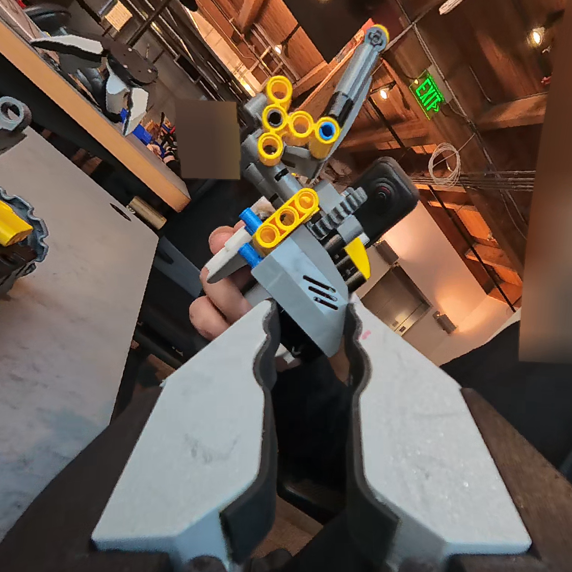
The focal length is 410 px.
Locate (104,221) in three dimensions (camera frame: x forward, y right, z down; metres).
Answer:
(0.495, -0.201, -0.065)

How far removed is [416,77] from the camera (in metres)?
4.17

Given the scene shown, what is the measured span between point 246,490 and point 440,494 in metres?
0.03

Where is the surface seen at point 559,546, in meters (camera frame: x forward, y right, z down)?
(0.054, 0.042, 0.040)

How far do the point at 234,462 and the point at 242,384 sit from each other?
2.2 centimetres

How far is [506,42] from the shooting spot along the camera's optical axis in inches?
145.21

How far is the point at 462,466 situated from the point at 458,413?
14 mm

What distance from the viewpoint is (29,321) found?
195 millimetres

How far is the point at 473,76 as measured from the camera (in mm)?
4254

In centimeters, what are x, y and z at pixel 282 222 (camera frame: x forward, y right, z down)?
(13.5, 0.0, -1.8)

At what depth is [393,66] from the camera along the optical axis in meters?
4.23

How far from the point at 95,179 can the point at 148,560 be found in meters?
0.77

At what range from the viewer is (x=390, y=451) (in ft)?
0.24

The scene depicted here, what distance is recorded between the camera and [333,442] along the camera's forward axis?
36.6 cm

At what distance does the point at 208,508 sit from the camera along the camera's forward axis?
0.06m

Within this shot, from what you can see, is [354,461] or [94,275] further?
[94,275]

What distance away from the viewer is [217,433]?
0.260 ft

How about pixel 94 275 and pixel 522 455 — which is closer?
pixel 522 455

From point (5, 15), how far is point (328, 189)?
75.1 centimetres

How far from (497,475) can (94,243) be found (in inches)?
15.10
